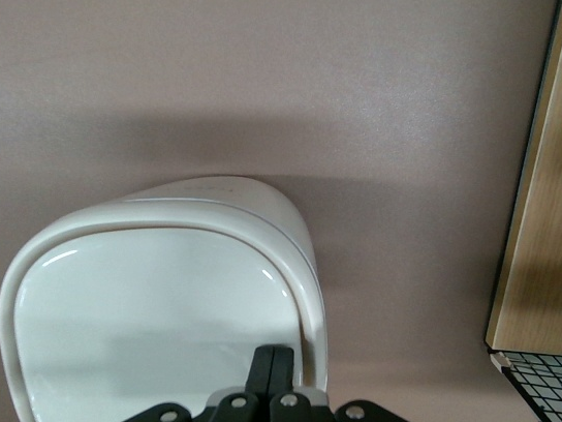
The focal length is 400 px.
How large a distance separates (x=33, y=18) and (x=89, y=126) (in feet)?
0.240

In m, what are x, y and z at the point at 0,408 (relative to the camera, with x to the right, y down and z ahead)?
(-0.228, 0.161, 0.330)

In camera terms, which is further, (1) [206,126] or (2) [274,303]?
(1) [206,126]

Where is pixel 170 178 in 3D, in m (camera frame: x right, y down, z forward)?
(-0.076, -0.022, 0.282)

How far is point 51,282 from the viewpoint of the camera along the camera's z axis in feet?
0.503

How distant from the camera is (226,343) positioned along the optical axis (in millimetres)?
154

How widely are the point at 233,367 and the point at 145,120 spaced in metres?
0.186

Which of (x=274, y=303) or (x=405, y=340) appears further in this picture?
(x=405, y=340)

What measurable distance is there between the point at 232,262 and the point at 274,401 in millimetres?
53

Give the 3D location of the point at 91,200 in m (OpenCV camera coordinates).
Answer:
(-0.134, -0.007, 0.289)

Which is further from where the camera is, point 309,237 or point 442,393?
point 442,393

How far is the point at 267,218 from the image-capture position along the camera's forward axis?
0.166 metres

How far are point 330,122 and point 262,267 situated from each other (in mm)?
150

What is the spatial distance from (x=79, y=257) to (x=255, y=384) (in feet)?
0.267

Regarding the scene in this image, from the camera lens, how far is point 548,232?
255mm

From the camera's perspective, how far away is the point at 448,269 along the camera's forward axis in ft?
0.927

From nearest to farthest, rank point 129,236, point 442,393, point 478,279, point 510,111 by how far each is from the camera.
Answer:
point 129,236 → point 510,111 → point 478,279 → point 442,393

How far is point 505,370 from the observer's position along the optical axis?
259 millimetres

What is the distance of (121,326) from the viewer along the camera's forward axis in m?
0.154

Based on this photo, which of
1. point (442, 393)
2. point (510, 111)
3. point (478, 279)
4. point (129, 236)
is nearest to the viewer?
point (129, 236)

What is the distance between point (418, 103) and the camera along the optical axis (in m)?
0.261

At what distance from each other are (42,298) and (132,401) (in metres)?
0.054

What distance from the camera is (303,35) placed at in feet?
0.845
